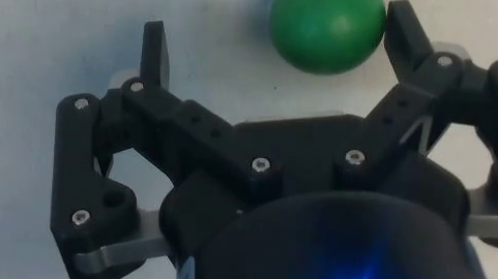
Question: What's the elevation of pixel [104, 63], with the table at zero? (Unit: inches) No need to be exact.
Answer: Its height is 0in.

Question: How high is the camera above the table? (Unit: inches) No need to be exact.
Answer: The camera is at 9in.

